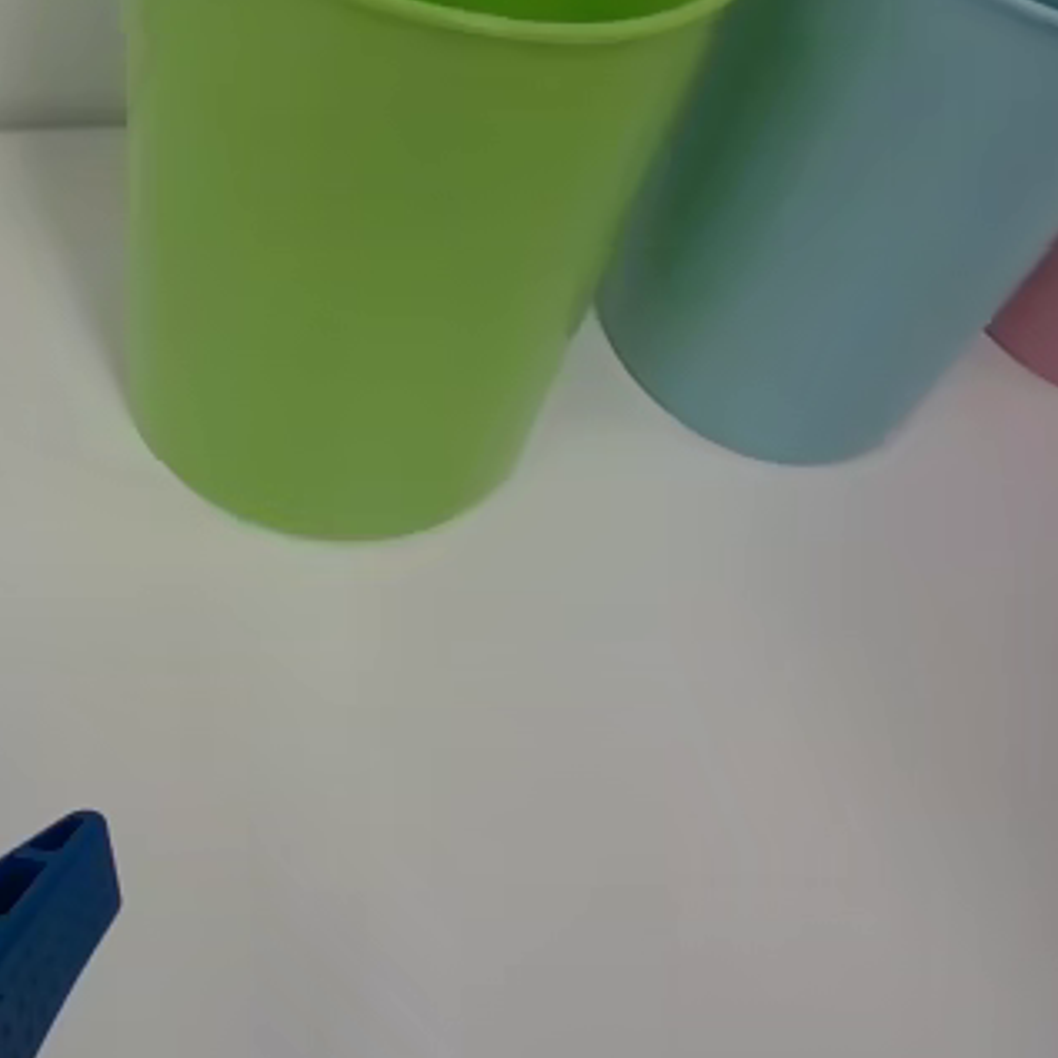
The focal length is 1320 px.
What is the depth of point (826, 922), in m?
0.42
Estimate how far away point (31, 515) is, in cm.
42.3
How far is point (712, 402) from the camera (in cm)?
51.7
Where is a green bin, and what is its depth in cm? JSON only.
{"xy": [398, 28], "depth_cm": 28.0}
